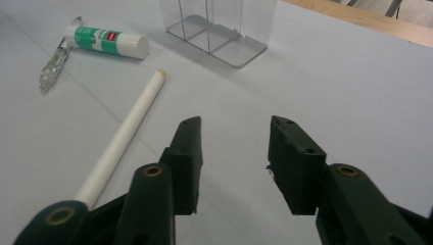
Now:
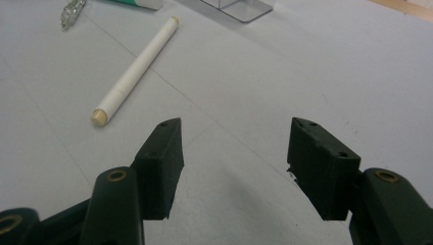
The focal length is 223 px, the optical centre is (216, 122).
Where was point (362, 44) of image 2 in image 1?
[367, 84]
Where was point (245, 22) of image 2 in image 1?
[238, 67]
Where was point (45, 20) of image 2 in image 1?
[24, 82]
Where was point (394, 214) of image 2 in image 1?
on the gripper
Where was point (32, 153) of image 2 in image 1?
out of view
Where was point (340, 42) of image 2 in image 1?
[343, 83]
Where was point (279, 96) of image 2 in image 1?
hidden
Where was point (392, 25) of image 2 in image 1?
[397, 56]
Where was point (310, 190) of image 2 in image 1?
on the gripper
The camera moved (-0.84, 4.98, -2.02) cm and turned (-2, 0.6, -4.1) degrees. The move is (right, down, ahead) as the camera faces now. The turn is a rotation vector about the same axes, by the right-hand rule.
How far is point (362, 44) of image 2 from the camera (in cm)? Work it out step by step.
Same point in image 1: (367, 84)
Lens distortion: small
With the camera's turn undone = (367, 84) rotated by (2, -0.6, 4.1) degrees = (367, 87)
Parallax in y = 87 - 44 = 43 px
Pixels from centre = 87 - 122 = -35 px
Depth = (focal length * move down - pixels from centre * move ahead) / parallax = (223 * 4.98 - (-35) * (-2.02)) / 43 = (1110.54 - 70.7) / 43 = 1039.84 / 43 = 24.2 cm
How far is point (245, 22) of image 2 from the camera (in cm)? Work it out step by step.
Same point in image 1: (238, 67)
Lens distortion: small
With the camera's turn undone = (238, 67) rotated by (2, -0.6, 4.1) degrees = (240, 60)
Parallax in y = 60 - 22 = 38 px
Pixels from centre = 60 - 122 = -62 px
Depth = (focal length * move down - pixels from centre * move ahead) / parallax = (223 * 4.98 - (-62) * (-2.02)) / 38 = (1110.54 - 125.24) / 38 = 985.3 / 38 = 25.9 cm
